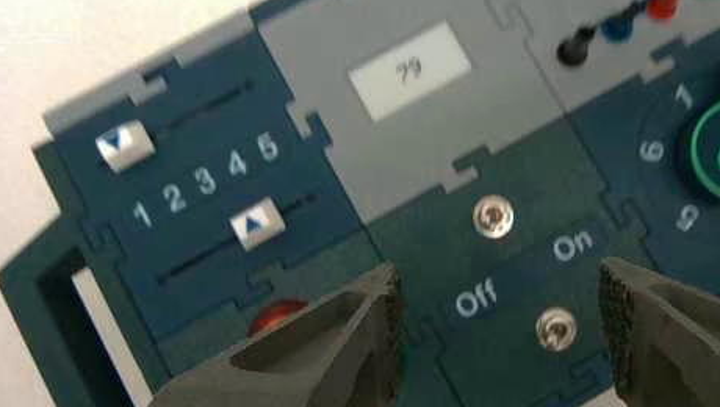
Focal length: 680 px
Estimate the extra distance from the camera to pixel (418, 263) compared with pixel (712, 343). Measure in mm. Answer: 207
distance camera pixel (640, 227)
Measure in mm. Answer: 281
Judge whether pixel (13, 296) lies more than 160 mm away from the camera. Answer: yep
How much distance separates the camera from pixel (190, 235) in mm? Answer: 308
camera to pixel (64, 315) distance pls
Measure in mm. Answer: 325
